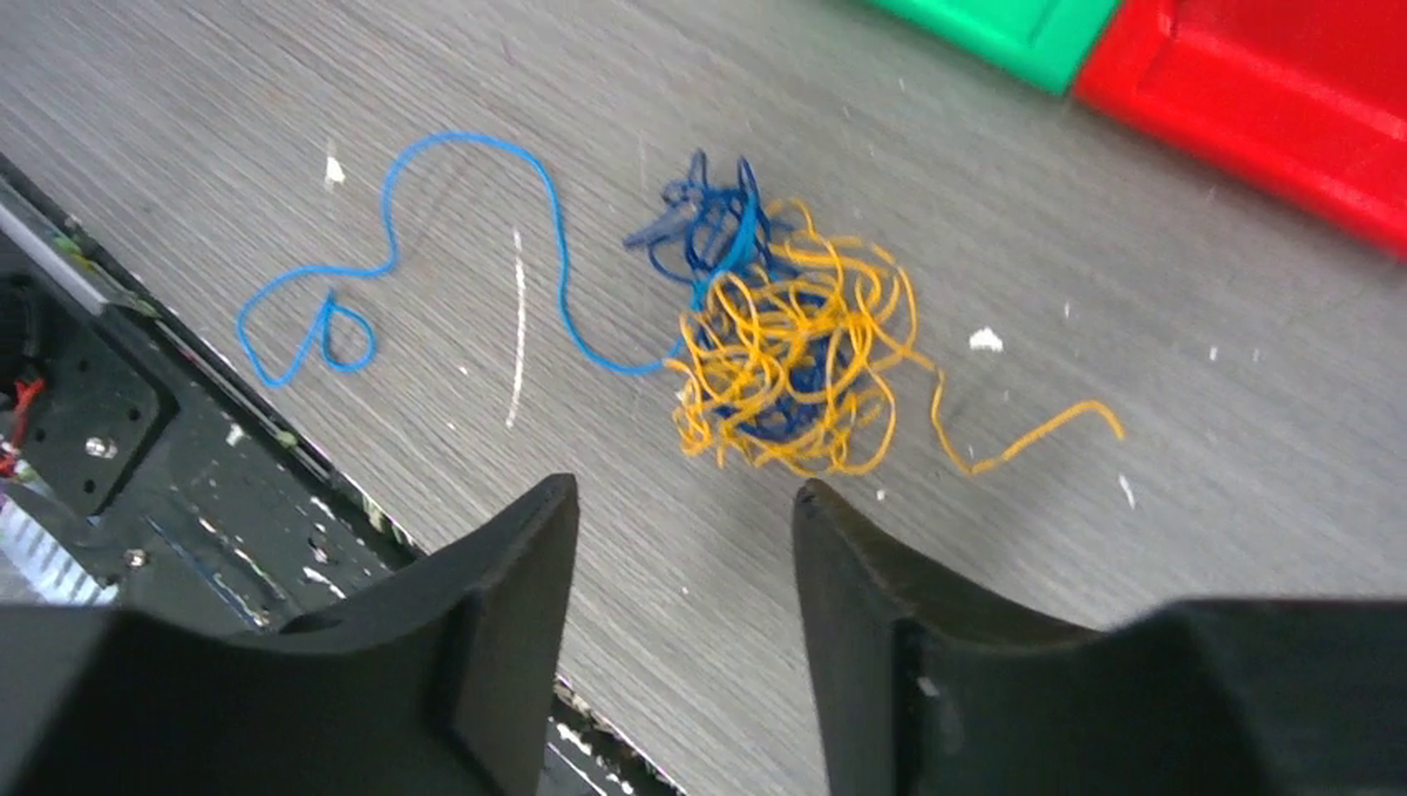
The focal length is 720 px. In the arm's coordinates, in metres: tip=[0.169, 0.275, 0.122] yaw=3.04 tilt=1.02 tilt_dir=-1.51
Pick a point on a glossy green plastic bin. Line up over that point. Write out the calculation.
Glossy green plastic bin: pixel (1032, 33)
Spot straight below the gripper: (767, 495)
Gap right in the picture ≈ 0.089 m
Gap up in the picture ≈ 0.135 m
Picture right, in the arm's axes = (cos(yaw), sin(yaw)) = (cos(3.04), sin(3.04)) = (-0.995, 0.101)
Picture up, in the arm's axes = (-sin(yaw), cos(yaw)) = (-0.101, -0.995)
Move = gap right × picture right + gap up × picture up = 0.089 × (-0.995, 0.101) + 0.135 × (-0.101, -0.995) = (-0.102, -0.125) m
New position = tip + move = (0.169, 0.275) + (-0.102, -0.125) = (0.067, 0.150) m
Length of the move = √((-0.102)² + (-0.125)²) = 0.161 m
Lined up before moving (within 0.02 m)? 0.161 ≥ 0.02, so no
